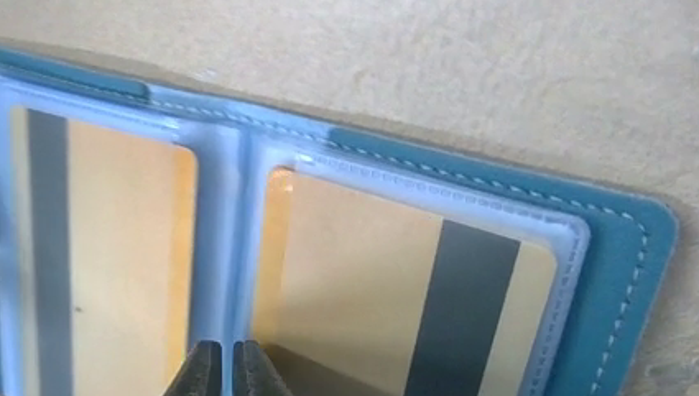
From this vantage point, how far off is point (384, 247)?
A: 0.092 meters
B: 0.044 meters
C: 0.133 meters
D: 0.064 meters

C: 0.133 meters

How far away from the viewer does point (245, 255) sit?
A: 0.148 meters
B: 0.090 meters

A: 0.148 meters

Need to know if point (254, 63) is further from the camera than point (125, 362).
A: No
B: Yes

A: No

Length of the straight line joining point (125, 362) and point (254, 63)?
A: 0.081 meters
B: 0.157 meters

A: 0.081 meters

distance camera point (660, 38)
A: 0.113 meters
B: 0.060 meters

A: 0.113 meters

